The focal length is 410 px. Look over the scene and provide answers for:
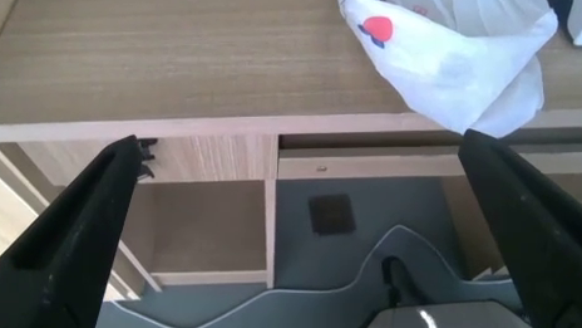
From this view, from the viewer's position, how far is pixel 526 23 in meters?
0.47

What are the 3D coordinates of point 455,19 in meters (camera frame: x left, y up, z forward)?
(-0.194, 0.170, 0.506)

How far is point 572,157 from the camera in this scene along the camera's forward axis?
0.55 metres

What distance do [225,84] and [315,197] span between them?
2.512 ft

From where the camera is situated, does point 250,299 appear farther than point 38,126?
Yes

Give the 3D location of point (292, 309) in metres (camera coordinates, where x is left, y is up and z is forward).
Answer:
(-0.003, -0.357, 1.010)

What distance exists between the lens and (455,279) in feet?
3.50

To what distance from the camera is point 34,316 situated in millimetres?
69

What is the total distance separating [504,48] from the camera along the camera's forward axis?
0.38m

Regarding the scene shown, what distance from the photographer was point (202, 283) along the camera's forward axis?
3.336 feet

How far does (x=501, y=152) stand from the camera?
12.0 centimetres

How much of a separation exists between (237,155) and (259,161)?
0.096 ft

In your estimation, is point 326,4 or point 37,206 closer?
point 326,4

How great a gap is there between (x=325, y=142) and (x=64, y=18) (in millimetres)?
350

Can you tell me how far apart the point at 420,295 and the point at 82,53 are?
0.95 meters

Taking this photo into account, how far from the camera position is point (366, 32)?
0.38 meters

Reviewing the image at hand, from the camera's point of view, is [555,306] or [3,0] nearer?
[555,306]

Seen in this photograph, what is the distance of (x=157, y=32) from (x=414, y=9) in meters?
0.31

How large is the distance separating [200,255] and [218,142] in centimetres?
55.9

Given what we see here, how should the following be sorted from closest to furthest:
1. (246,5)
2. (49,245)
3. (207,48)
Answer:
(49,245) → (207,48) → (246,5)

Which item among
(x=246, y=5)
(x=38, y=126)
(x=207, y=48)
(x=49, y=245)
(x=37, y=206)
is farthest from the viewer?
(x=37, y=206)

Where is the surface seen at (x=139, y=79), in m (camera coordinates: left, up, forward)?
(0.161, 0.089, 0.428)

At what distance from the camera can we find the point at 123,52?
44.9cm
